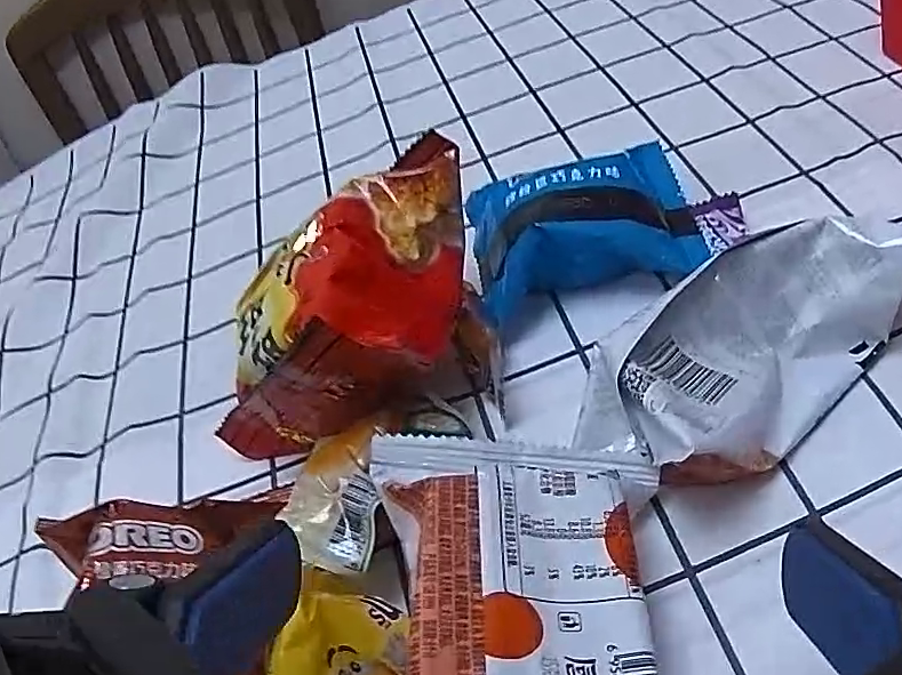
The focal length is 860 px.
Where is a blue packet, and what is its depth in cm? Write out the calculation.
Position in the image: (585, 223)
Edges: (584, 160), (619, 277)
Size in the image = √((619 − 584)² + (277 − 160)²) = 122 px
Physical size ≈ 4.2 cm
Distance = focal length × physical size / size in the image = 860 × 4.2 / 122 = 29.6 cm
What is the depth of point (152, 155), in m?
0.467
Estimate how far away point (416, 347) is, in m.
0.235
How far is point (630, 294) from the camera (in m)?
0.297
